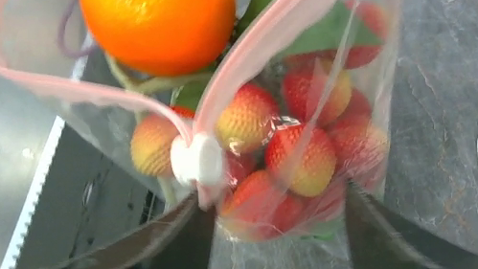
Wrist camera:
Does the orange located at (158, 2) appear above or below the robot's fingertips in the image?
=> Above.
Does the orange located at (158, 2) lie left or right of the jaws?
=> Left.
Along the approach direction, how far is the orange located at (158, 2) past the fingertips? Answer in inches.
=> Around 2.9 inches.
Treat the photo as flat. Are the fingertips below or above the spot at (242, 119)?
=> Below.
